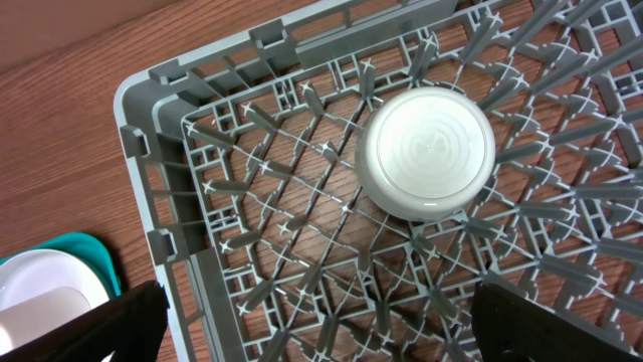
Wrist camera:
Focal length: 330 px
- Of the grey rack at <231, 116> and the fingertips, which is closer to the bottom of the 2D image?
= the fingertips
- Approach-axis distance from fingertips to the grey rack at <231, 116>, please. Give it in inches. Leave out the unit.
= 11.2
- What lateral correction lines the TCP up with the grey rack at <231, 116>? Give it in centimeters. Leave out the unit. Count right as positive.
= -9.8
